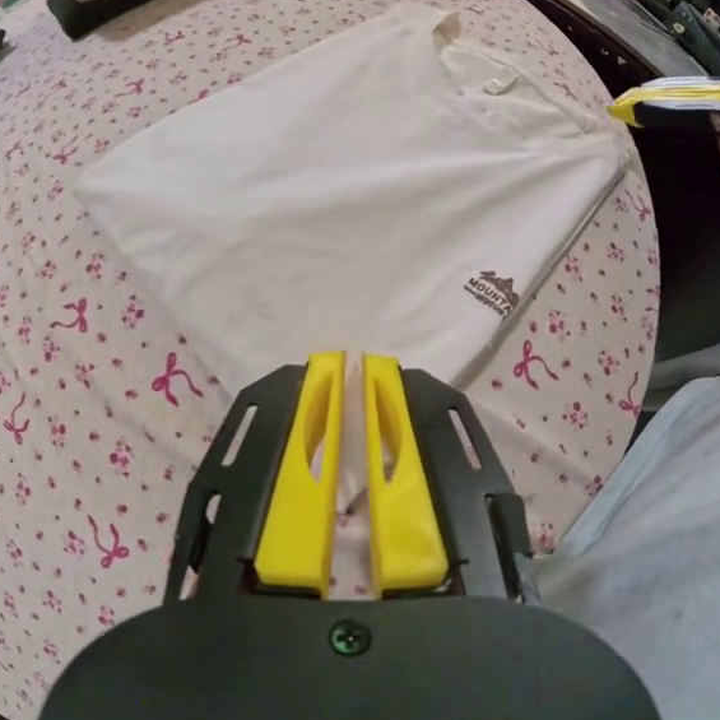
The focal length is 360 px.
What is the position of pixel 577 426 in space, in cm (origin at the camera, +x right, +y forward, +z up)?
(13.2, 19.1, -4.0)

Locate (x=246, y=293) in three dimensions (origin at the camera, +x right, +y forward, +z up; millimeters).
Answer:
(-62, 187, 36)

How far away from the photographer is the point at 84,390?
6.69 inches

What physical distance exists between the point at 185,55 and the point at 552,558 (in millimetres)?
487

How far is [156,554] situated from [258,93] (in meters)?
0.316

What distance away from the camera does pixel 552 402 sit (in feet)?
0.633

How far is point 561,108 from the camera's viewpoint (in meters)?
0.243

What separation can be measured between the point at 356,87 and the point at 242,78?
95 mm

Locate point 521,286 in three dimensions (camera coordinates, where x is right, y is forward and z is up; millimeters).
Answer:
(97, 200, 44)

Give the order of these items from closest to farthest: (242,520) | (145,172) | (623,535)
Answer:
(242,520) < (623,535) < (145,172)

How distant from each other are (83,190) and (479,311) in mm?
283

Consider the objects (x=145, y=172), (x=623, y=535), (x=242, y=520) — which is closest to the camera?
(x=242, y=520)

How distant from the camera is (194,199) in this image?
199 millimetres

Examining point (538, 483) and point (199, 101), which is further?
point (199, 101)

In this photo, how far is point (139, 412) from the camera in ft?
0.557

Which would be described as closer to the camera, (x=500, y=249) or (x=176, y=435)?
(x=176, y=435)

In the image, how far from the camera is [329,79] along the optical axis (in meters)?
0.230

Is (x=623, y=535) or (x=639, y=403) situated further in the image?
(x=639, y=403)

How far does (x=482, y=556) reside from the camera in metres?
0.062

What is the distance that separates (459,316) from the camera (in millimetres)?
194

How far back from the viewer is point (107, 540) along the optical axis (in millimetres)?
153

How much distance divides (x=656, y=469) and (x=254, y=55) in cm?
44.5
